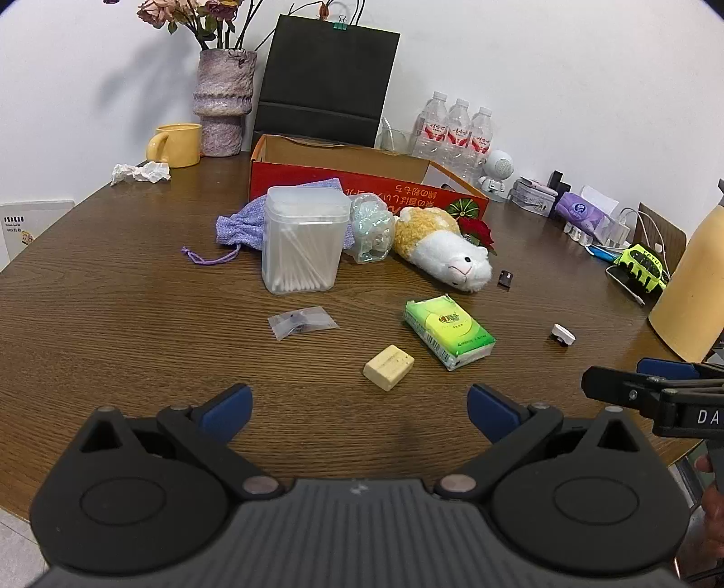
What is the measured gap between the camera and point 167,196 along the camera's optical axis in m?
0.41

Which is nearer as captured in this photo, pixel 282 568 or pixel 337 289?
pixel 282 568

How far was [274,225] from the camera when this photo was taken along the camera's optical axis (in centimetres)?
24.3

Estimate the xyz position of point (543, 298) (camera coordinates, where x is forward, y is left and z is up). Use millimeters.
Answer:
(386, -233, 6)

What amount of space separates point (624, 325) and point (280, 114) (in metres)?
0.72

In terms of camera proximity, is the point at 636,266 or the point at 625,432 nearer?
the point at 625,432

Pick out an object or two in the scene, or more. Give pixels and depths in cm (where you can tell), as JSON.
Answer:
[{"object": "brown wooden table", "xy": [113, 317], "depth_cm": 21.1}, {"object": "green tissue pack", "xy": [448, 333], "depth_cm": 24.9}, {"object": "little yellow block", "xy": [388, 367], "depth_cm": 22.1}, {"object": "soft toy animal", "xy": [446, 249], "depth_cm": 32.6}, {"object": "red cardboard box", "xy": [362, 188]}]

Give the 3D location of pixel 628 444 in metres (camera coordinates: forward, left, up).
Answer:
(0.063, -0.072, -0.038)

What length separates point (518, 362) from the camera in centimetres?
27.0

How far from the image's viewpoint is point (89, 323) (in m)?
0.20

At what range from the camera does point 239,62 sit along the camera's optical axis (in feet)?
1.67

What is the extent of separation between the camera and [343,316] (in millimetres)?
273

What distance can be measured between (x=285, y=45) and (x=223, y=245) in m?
0.48

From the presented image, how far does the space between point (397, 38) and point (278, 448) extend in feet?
2.32

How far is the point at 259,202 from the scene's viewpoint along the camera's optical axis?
326mm

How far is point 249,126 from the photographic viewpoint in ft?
2.21

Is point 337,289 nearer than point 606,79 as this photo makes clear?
Yes

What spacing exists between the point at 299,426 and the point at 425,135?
0.72 m
